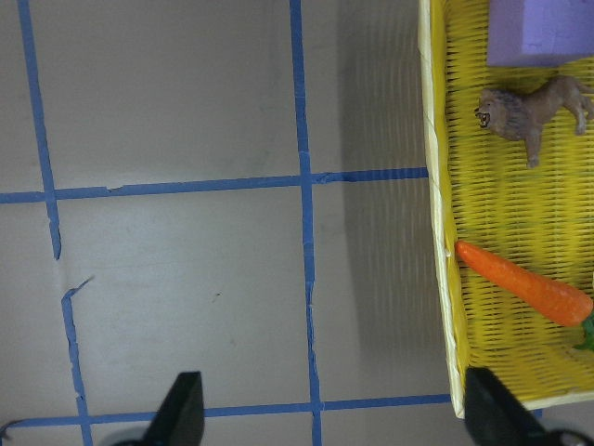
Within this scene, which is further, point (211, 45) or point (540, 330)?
point (540, 330)

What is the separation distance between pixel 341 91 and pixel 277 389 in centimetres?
30.2

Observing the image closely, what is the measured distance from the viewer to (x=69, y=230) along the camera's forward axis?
0.41 m

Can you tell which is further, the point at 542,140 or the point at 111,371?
the point at 111,371

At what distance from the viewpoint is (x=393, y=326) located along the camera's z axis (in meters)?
0.43

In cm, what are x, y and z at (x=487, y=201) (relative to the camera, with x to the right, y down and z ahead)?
(17.8, -2.2, 40.4)

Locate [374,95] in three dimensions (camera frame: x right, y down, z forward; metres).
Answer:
(0.070, -0.118, 0.393)

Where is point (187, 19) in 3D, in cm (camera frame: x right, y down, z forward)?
(-9.8, -18.0, 38.0)

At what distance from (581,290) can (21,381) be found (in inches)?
22.45

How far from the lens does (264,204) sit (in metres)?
0.41

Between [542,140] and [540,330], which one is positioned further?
[540,330]

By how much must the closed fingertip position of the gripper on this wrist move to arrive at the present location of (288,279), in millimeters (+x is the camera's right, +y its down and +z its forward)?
(-22, -4, 263)

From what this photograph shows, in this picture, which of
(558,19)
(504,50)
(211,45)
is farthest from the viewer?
(211,45)

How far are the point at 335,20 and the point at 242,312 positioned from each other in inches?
11.27

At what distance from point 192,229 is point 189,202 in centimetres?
2.7

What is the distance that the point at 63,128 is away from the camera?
396mm

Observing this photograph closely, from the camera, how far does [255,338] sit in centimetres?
43.4

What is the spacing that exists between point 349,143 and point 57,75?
0.27m

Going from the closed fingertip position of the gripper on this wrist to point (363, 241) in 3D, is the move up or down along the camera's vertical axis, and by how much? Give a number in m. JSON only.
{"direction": "up", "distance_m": 0.042}

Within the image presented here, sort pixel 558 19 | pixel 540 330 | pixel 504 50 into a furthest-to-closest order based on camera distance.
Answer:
pixel 540 330
pixel 504 50
pixel 558 19

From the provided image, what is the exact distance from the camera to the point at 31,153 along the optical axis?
399mm

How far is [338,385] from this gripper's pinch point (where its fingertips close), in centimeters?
30.5

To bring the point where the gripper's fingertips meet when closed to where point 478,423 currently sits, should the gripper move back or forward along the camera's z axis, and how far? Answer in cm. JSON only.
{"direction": "back", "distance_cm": 2.6}

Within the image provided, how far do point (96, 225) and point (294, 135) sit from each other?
0.21 metres

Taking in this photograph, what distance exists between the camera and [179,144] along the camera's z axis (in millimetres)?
399

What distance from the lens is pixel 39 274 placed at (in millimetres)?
420

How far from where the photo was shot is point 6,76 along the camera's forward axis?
0.39m
